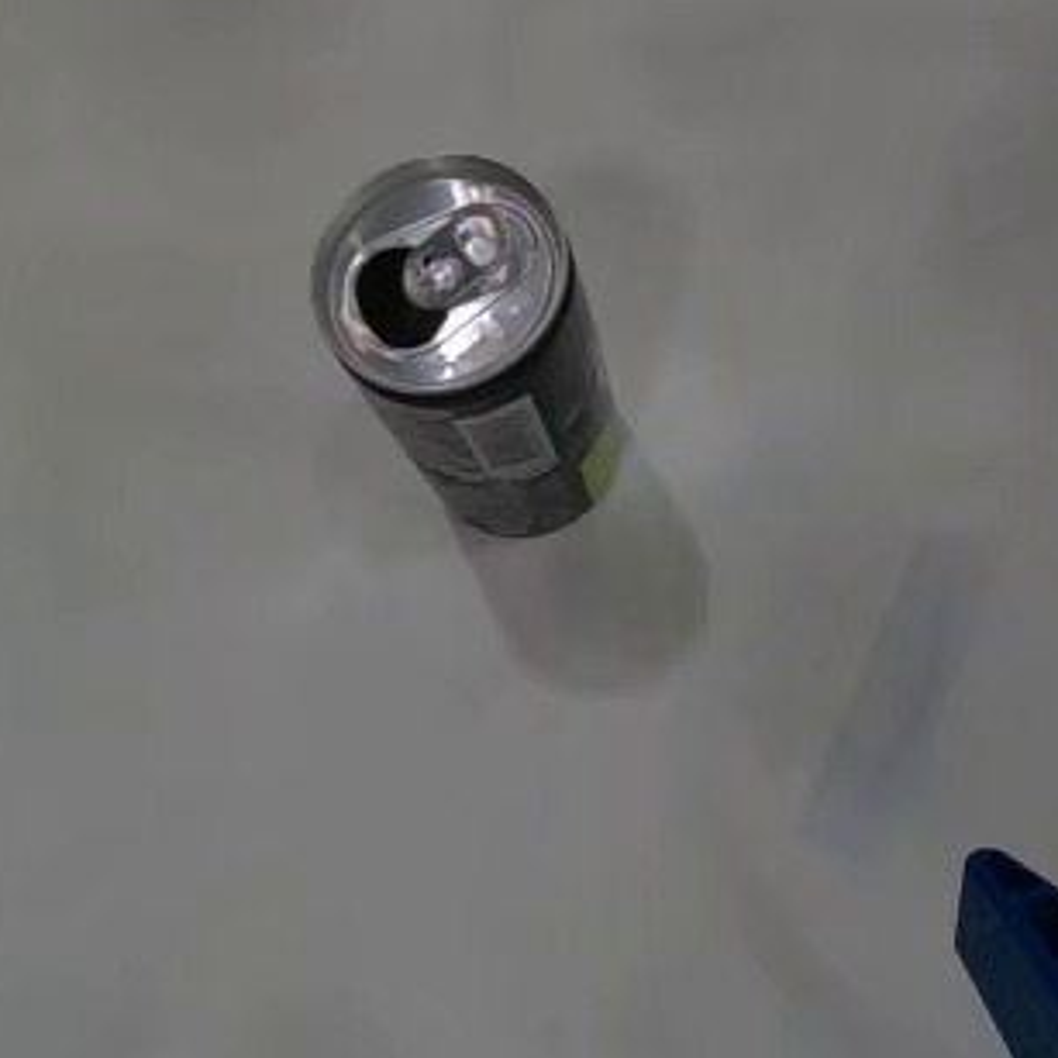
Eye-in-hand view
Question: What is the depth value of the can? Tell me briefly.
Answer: The depth is 26.6 cm.

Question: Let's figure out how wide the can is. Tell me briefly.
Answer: I'd say 4.9 cm.

